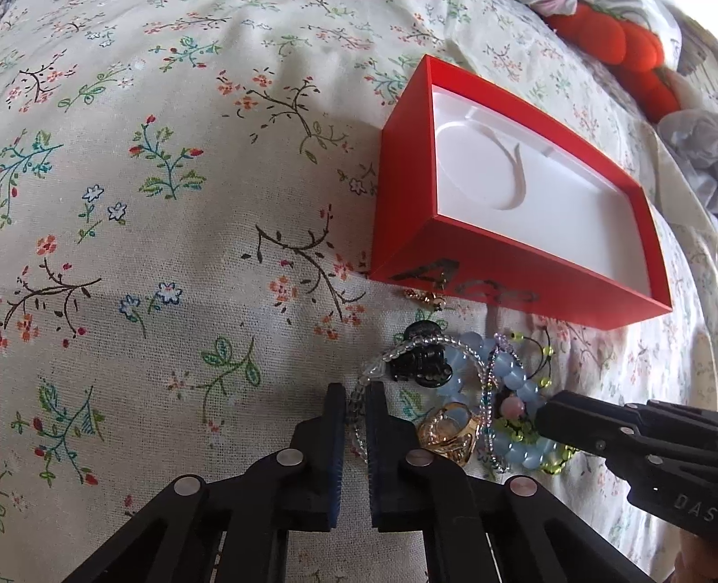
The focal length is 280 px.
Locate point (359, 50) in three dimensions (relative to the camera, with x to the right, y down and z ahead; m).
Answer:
(-0.001, -0.178, 0.185)

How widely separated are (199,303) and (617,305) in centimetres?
19.5

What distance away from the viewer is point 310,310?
122 mm

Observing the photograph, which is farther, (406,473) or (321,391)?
(321,391)

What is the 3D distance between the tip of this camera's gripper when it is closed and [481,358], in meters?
0.060

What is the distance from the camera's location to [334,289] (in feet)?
0.420

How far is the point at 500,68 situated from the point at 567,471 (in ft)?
1.261

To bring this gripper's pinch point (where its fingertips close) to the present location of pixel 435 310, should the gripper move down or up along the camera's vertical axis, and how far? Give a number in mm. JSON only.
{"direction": "up", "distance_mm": 31}

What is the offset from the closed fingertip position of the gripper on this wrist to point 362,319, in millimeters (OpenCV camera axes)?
(1, -28, 1)

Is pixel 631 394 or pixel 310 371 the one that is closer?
pixel 310 371

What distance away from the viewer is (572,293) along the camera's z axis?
0.426ft

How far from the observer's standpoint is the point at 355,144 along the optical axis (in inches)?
6.07

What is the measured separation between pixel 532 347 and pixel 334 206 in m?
0.125

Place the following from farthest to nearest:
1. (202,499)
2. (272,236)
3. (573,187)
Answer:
(573,187) > (272,236) > (202,499)

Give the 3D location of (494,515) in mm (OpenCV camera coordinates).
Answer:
(32, 52, 63)

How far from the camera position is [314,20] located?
0.195 m

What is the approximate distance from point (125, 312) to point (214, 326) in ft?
0.111

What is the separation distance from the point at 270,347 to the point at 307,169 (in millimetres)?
79

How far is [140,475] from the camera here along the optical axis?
83mm

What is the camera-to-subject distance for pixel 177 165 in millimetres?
117

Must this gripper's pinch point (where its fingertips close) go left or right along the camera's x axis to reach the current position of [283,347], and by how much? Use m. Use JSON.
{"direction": "left", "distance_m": 0.027}

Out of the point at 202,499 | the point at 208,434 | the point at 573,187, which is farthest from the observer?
the point at 573,187

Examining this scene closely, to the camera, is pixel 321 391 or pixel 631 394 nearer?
pixel 321 391

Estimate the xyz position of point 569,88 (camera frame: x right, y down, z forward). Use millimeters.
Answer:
(280, -285, 304)

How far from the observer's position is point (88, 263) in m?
0.092

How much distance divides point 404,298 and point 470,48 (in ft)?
1.024

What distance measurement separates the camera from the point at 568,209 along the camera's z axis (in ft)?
0.487
